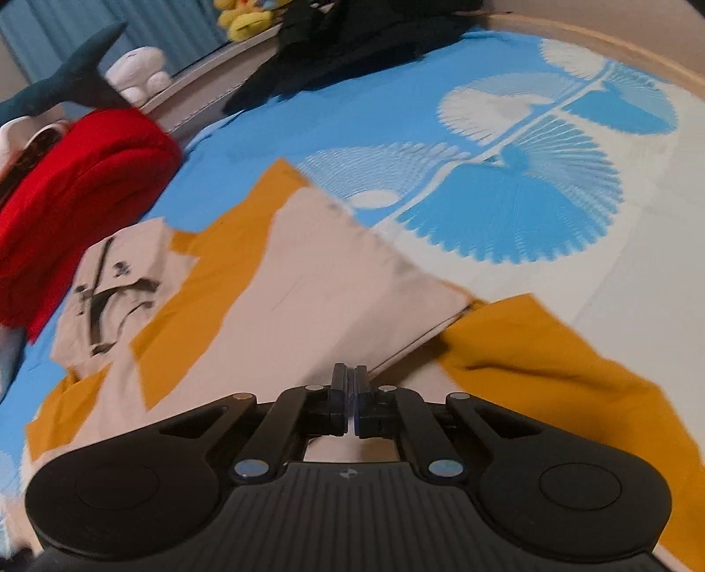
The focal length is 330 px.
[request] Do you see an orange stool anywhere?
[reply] No.
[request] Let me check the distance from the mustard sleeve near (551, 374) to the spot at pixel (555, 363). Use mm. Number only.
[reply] 8
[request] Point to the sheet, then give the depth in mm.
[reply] (529, 198), 253 mm
